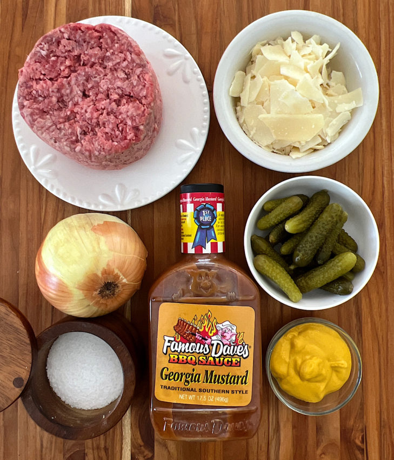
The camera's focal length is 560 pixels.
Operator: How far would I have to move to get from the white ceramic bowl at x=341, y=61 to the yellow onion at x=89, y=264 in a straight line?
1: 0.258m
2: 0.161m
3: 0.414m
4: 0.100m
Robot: 1: 0.258m
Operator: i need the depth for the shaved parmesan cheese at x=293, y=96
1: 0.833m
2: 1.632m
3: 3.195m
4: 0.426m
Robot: 4: 0.426m
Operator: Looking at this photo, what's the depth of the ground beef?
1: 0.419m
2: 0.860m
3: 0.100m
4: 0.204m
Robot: 1: 0.419m
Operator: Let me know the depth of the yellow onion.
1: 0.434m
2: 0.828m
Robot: 1: 0.434m
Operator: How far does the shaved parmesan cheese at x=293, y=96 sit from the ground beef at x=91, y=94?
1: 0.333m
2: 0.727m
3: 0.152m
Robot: 3: 0.152m
